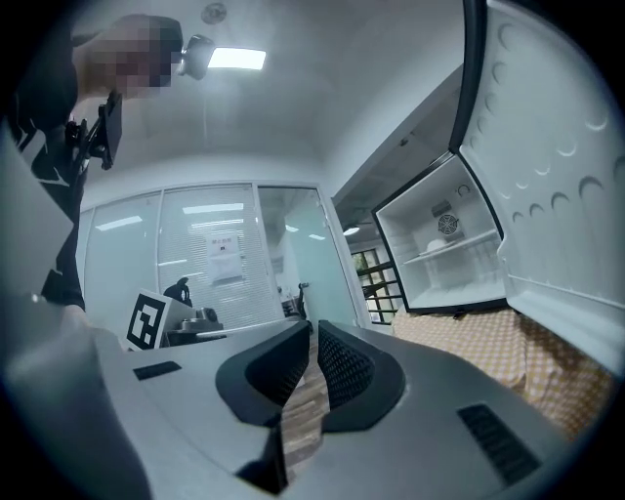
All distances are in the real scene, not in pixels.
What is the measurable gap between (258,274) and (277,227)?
0.863m

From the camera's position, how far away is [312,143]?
247.0 centimetres

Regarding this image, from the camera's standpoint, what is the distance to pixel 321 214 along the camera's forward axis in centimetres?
212.4

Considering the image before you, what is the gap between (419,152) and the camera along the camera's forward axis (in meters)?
2.365

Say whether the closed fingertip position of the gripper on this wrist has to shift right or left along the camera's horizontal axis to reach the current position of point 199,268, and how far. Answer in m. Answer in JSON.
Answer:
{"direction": "left", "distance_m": 1.067}

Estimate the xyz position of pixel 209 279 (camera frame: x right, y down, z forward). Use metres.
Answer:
(-0.967, 0.282, 1.222)

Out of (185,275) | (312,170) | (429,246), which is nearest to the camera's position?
(429,246)

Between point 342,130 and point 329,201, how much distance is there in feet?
3.555

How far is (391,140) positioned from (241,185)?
179.7 cm

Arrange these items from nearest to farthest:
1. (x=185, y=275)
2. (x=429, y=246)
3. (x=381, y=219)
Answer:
(x=429, y=246)
(x=381, y=219)
(x=185, y=275)

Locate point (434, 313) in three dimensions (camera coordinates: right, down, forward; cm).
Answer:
(45.7, 24.0, 43.6)

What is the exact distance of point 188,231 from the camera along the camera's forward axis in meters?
1.256

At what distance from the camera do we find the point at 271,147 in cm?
202.5

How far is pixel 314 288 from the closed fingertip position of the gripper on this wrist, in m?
2.122

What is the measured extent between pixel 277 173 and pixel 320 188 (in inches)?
26.54

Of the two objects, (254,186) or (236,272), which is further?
(254,186)

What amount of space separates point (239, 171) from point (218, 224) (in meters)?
0.796

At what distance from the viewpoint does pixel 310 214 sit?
2.217 meters

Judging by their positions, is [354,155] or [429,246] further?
[354,155]

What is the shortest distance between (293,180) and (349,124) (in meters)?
1.111

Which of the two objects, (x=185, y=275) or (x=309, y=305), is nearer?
(x=185, y=275)

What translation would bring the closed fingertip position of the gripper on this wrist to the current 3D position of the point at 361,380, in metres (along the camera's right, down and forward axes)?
(0.030, 0.007, -0.053)

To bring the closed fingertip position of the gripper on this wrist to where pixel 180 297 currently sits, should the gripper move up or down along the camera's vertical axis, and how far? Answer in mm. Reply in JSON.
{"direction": "down", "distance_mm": 244}

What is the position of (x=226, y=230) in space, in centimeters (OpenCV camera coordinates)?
(-90.4, -20.0, 142.5)

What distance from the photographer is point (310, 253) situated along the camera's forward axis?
7.258 ft

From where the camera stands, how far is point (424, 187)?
43.2cm

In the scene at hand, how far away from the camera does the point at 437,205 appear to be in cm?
50.9
